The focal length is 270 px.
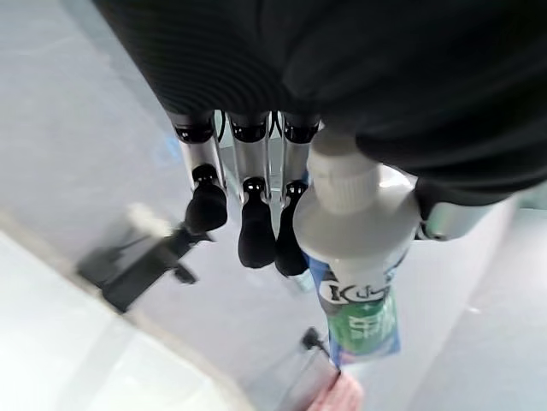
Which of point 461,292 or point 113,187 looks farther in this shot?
point 461,292

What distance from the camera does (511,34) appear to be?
3.8cm

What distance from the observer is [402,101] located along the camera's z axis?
5.3 centimetres

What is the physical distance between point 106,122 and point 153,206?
0.494 ft

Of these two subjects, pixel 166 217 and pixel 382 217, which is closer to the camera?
pixel 382 217

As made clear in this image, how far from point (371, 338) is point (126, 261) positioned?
0.453 meters

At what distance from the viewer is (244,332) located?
664mm

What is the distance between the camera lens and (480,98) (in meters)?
0.046

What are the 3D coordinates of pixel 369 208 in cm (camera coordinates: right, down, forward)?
(3.0, -0.5, 8.8)

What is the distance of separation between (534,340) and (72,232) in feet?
4.479

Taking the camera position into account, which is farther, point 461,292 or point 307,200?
point 461,292

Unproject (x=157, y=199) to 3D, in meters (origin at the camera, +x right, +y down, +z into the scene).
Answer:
(-0.223, -0.042, 0.485)

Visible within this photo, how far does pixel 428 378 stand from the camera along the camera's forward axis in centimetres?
97.8

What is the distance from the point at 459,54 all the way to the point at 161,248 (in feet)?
1.439

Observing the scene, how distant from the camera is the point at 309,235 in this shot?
0.095 metres

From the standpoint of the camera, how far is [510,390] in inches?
33.16

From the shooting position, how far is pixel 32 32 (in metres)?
0.351

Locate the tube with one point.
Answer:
[358,290]
